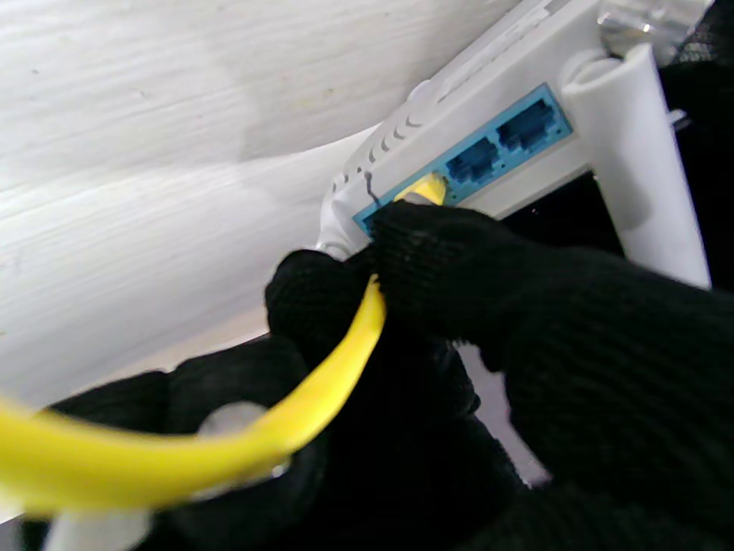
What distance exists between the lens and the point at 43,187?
146mm

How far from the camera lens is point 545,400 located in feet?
0.201

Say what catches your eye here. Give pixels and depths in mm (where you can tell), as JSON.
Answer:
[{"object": "yellow Ethernet cable", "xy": [324, 383]}, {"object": "blue port strip", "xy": [500, 141], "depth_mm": 116}, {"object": "white router", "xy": [492, 92], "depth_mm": 111}]

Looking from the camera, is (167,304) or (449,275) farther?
(167,304)

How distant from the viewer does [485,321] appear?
0.246 feet

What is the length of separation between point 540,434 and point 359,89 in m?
0.159

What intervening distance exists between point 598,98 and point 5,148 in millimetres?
161

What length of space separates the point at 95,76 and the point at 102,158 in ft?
0.112

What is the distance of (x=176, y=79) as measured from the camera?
0.133 meters

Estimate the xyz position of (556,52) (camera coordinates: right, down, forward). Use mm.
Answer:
(47, -55, 100)

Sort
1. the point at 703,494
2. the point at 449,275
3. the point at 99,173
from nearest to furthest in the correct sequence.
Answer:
1. the point at 703,494
2. the point at 449,275
3. the point at 99,173

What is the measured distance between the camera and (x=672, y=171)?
9.6cm

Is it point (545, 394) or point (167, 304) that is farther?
point (167, 304)

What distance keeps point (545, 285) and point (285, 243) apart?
0.768 ft

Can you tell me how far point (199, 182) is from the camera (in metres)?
0.183

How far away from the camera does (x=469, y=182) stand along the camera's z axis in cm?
12.5

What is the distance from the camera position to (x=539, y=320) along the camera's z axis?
64mm

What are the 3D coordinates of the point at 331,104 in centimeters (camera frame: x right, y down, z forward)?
(-1.5, -7.3, 17.9)
